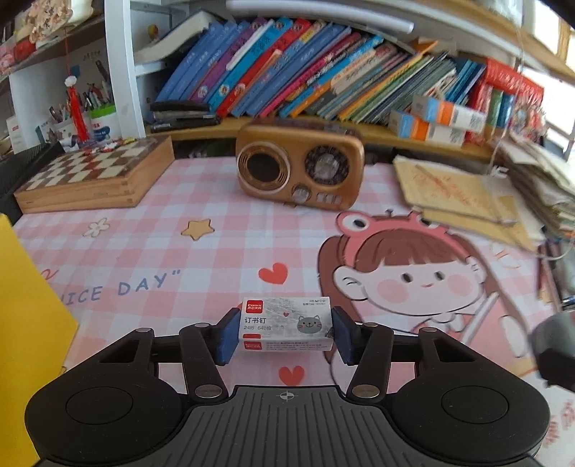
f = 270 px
### Tell me how far into the scene the small white staple box at pixel [286, 323] sits, measured from the camera. Use mm. Tell me briefly.
Somewhere near 138 millimetres.

### How far is the wooden chessboard box at pixel [90, 172] from the spot at pixel [110, 235] in mm? Tell me briefly.
About 113 millimetres, straight-line.

### Tell me whether the brown retro radio at pixel [300, 169] is closer to the camera than the spot at pixel [341, 295].
No

### Based on this photo, what's the distance between the brown retro radio at pixel [300, 169] and the pink checked desk mat at pixel [151, 252] in mm? Tell me briefly.
That's roughly 172 millimetres.

### Say whether the wooden chessboard box at pixel [90, 172] sits closer to the lens than the pink checked desk mat at pixel [151, 252] does.
No

### Tell me the distance from the viewpoint to the spot at pixel [313, 236]. Use mm. Tell me briefly.
Maybe 262 millimetres.

